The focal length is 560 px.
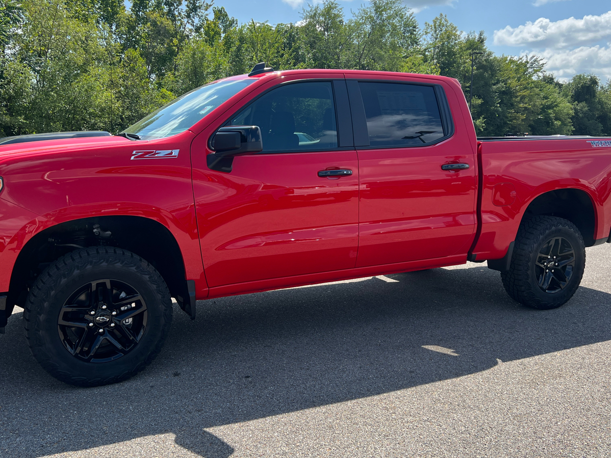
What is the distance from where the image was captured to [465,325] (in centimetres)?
480

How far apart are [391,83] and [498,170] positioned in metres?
1.17

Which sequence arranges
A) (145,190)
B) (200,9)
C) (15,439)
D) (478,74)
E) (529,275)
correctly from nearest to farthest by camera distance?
1. (15,439)
2. (145,190)
3. (529,275)
4. (200,9)
5. (478,74)

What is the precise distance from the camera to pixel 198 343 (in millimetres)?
4354

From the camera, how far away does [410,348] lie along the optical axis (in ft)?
13.9

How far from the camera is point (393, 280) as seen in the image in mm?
6361

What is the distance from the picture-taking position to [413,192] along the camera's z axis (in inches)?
172

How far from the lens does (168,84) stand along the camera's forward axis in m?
39.2

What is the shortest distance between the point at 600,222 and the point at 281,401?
3.77 m

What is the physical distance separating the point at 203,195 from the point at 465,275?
13.2 ft

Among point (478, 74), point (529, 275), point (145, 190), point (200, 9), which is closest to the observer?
point (145, 190)

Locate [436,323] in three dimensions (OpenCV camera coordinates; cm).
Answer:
(113, 81, 486)

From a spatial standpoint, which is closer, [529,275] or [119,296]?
[119,296]

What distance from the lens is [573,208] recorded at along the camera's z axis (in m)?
5.60

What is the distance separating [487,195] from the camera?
4734 mm

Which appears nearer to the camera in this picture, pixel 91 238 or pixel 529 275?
pixel 91 238

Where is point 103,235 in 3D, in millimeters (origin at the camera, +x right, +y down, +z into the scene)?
(-1335, 40, 3670)

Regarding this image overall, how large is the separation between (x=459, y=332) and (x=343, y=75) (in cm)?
227

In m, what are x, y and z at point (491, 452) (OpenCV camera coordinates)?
(0.93, 1.12, 2.83)

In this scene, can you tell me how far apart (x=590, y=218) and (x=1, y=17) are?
24224 millimetres

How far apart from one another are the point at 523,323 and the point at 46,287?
3782 millimetres

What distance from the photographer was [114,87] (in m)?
30.9

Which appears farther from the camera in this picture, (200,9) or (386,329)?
(200,9)
